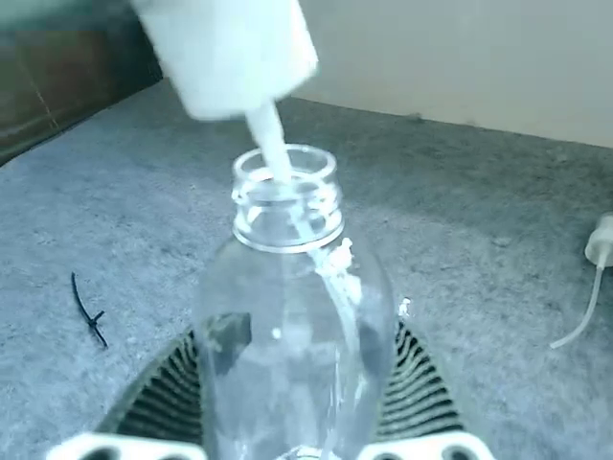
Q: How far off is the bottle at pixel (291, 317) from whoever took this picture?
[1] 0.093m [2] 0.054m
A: [1]
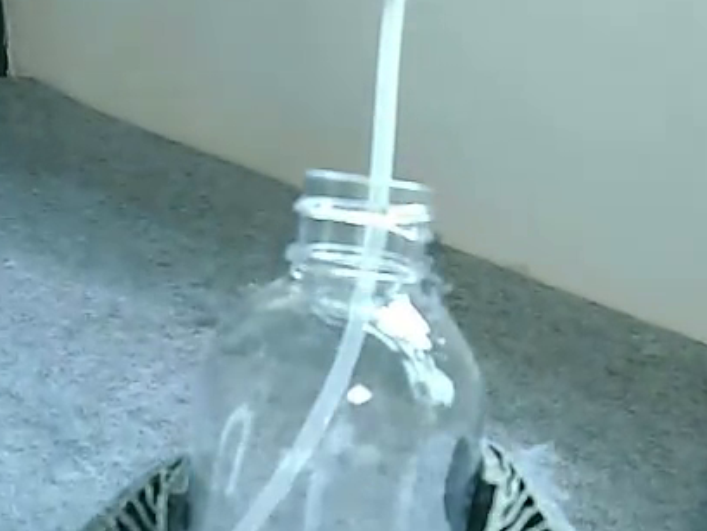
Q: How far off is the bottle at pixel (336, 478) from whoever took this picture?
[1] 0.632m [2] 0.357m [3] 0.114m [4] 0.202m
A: [3]
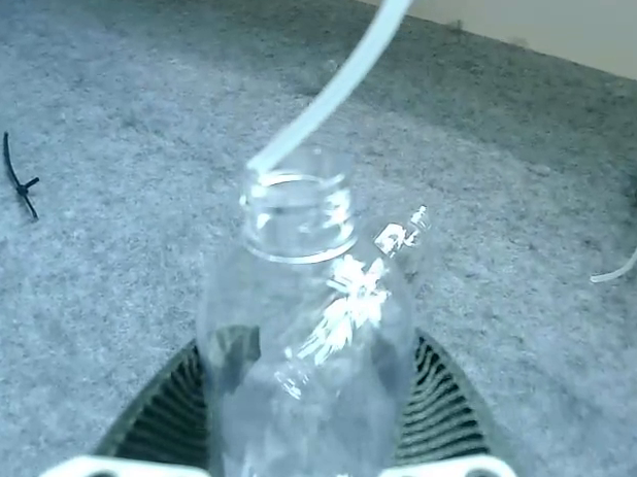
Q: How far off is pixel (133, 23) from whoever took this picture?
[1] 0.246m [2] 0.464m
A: [2]
